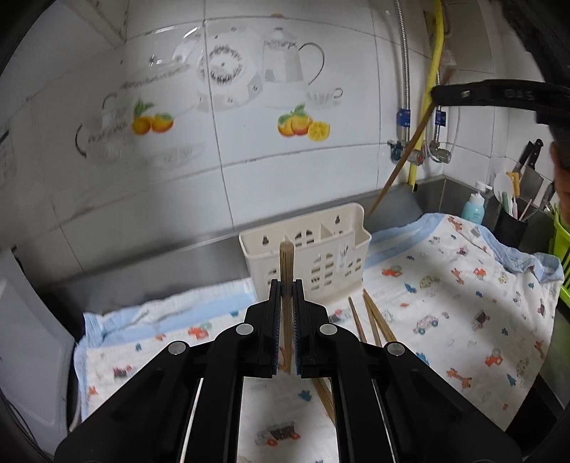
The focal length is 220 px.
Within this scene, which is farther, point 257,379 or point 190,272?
point 190,272

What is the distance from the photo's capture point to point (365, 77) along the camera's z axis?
0.33 meters

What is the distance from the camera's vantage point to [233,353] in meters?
0.07

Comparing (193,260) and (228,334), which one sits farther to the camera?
(193,260)

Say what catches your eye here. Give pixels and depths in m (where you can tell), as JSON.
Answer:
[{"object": "blue soap bottle", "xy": [474, 208], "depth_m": 0.428}, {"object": "cream slotted utensil holder", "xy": [320, 249], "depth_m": 0.281}, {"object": "patterned cloth", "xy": [463, 285], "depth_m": 0.333}, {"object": "wooden chopstick", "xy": [287, 260]}, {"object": "yellow hose", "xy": [434, 71], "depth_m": 0.295}, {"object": "green rack", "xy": [560, 256]}]

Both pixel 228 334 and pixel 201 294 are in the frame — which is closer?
pixel 228 334

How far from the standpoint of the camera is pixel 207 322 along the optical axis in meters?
0.33

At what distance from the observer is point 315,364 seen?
6.7 cm

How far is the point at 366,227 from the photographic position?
0.48 meters

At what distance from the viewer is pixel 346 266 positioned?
32.7cm

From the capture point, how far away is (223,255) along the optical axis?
14.34 inches

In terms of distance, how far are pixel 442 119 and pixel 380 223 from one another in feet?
1.06

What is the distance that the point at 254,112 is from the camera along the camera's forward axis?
30.2 cm

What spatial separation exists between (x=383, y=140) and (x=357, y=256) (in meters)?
0.28

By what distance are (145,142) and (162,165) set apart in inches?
1.81

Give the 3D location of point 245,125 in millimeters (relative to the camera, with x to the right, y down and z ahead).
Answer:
(-64, -162, 307)

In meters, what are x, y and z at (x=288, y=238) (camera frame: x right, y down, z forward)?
(0.002, 0.012, 0.333)

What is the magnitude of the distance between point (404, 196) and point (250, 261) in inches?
16.95
